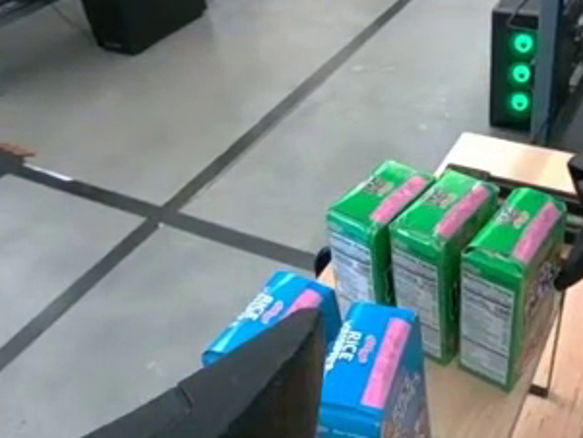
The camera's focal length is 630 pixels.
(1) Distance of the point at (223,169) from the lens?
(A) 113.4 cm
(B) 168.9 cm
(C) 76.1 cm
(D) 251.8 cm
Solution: D
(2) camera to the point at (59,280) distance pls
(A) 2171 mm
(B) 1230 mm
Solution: A
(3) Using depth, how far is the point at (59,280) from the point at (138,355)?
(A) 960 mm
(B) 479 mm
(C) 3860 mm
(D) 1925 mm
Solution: B
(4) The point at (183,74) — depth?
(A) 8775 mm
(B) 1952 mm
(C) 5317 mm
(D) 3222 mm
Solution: D
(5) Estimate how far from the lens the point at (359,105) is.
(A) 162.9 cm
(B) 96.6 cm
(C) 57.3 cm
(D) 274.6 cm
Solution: D
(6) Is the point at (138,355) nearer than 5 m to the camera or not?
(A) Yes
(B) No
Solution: A
